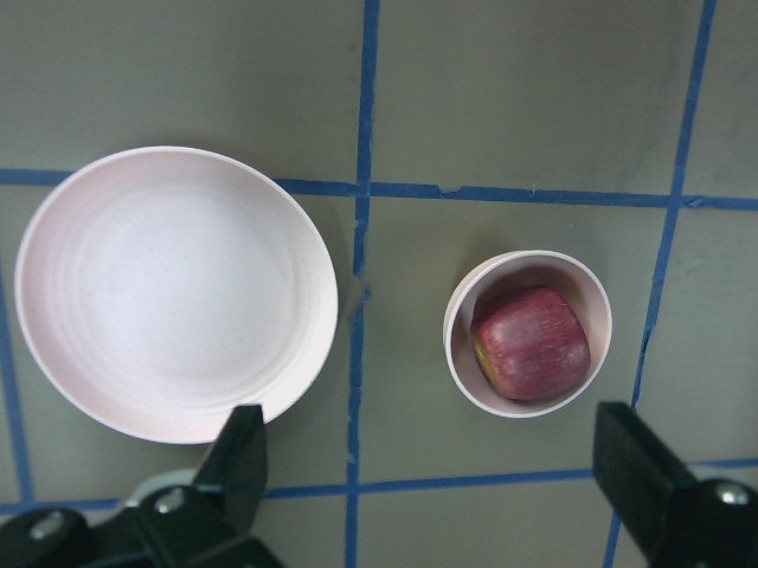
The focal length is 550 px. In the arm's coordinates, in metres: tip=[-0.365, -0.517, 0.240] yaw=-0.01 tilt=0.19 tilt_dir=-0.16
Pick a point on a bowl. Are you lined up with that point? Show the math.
Bowl: pixel (553, 275)
Where the gripper would land: (346, 257)
Gap right in the image ≈ 0.147 m
Gap up in the image ≈ -0.017 m
Image right, in the arm's axes = (cos(yaw), sin(yaw)) = (cos(-0.01), sin(-0.01)) = (1.000, -0.010)
Image up, in the arm's axes = (-sin(yaw), cos(yaw)) = (0.010, 1.000)
Move = gap right · image right + gap up · image up = 0.147 · (1.000, -0.010) + (-0.017) · (0.010, 1.000) = (0.147, -0.018) m
Goal = tip + move = (-0.365, -0.517) + (0.147, -0.018) = (-0.218, -0.535) m
Distance to move = √(0.147² + (-0.018)²) = 0.148 m
Lined up (within 0.02 m)? 0.148 ≥ 0.02, so no
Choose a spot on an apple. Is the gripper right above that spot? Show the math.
Apple: pixel (530, 340)
Where the gripper would land: (346, 257)
Gap right in the image ≈ 0.111 m
Gap up in the image ≈ -0.048 m
Image right, in the arm's axes = (cos(yaw), sin(yaw)) = (cos(-0.01), sin(-0.01)) = (1.000, -0.010)
Image up, in the arm's axes = (-sin(yaw), cos(yaw)) = (0.010, 1.000)
Move = gap right · image right + gap up · image up = 0.111 · (1.000, -0.010) + (-0.048) · (0.010, 1.000) = (0.111, -0.049) m
Goal = tip + move = (-0.365, -0.517) + (0.111, -0.049) = (-0.254, -0.566) m
Distance to move = √(0.111² + (-0.049)²) = 0.121 m
Lined up (within 0.02 m)? 0.121 ≥ 0.02, so no
